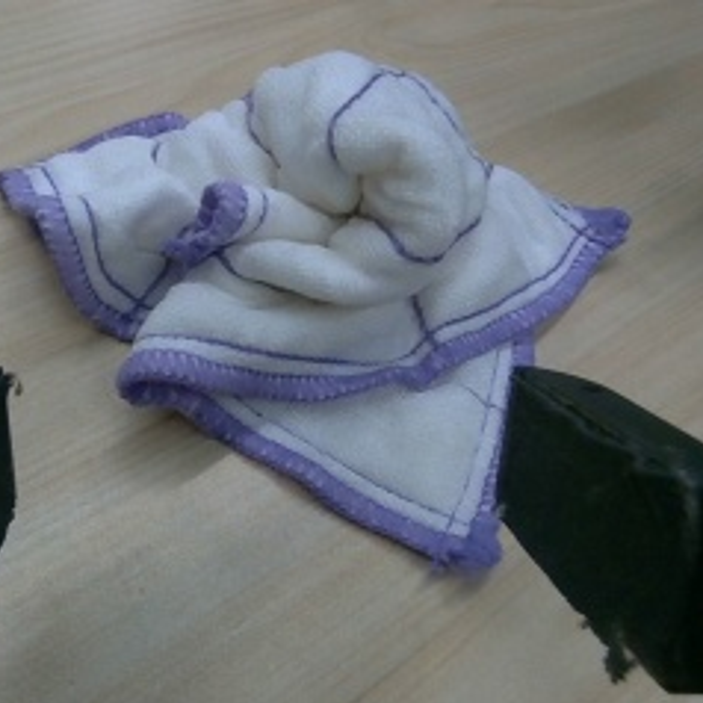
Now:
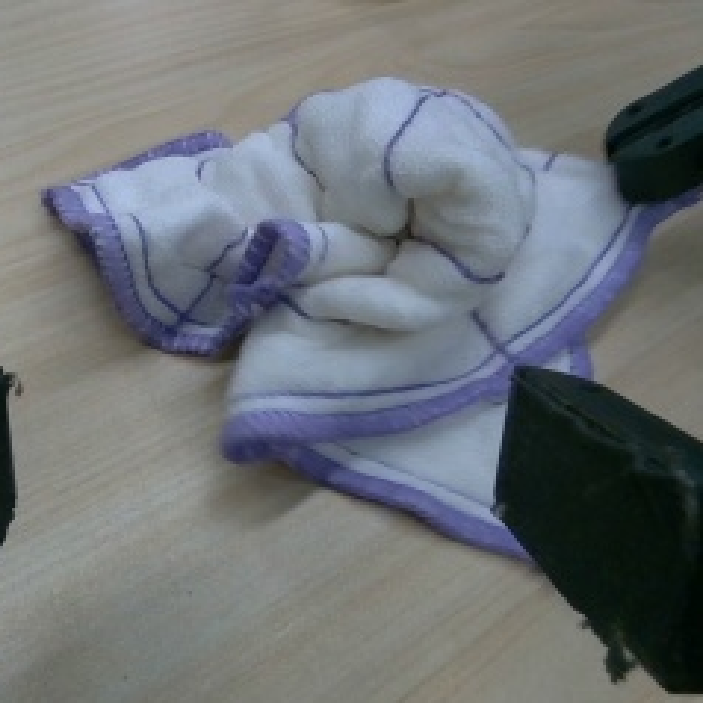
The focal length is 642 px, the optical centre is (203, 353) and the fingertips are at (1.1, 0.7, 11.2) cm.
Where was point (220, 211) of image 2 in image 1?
[174, 191]
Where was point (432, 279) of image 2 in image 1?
[366, 252]
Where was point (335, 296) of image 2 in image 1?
[265, 257]
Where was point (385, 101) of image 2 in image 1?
[336, 75]
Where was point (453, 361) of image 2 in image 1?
[379, 343]
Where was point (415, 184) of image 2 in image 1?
[358, 157]
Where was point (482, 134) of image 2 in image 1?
[435, 116]
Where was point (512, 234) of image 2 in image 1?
[451, 215]
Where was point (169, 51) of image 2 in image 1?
[131, 31]
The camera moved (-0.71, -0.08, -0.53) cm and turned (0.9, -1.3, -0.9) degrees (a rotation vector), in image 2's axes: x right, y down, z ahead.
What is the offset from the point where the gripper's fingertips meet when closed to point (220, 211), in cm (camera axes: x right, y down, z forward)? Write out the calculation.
In image 1: (174, 191)
Lens distortion: small
With the camera's turn undone = (174, 191) rotated by (-0.9, 1.3, 0.9) degrees = (191, 201)
Parallax in x = 191 - 220 = -29 px
Pixels from centre = 191 - 203 = -12 px
Depth = (focal length × move right - pixels from centre × move ahead) / parallax = (642 × (-0.71) - (-12) × (-0.53)) / (-29) = (-455.82 - 6.36) / (-29) = -462.18 / (-29) = 15.9 cm
Right of the camera = (x - centre x) × depth / focal length = (220 - 203) × 15.9 / 642 = 0.4 cm
Down from the camera = (y - centre y) × depth / focal length = (211 - 353) × 15.9 / 642 = -3.5 cm
Offset = (right, down, depth) - fingertips = (0.4, -3.5, 15.9) - (1.1, 0.7, 11.2) = (-0.7, -4.2, 4.7) cm
If I closed now, would that point be between the fingertips? no
